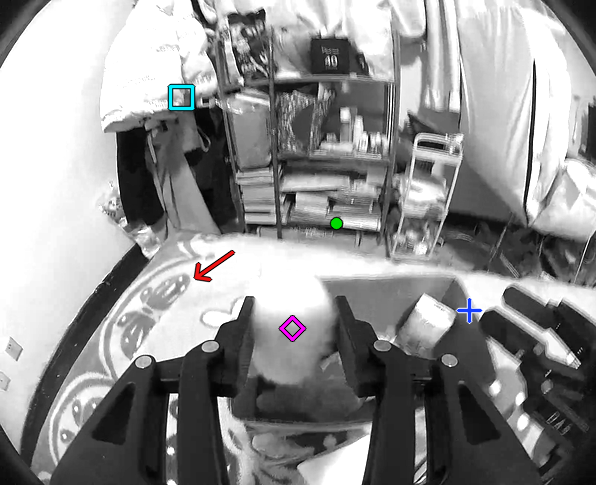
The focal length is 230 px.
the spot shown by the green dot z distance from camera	105.9 centimeters
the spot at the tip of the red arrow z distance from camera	41.1 centimeters
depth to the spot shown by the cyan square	57.6 centimeters
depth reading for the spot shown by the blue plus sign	19.6 centimeters
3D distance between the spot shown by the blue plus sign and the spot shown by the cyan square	87.7 centimeters
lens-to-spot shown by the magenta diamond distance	9.4 centimeters
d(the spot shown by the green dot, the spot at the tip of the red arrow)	77.0 centimeters
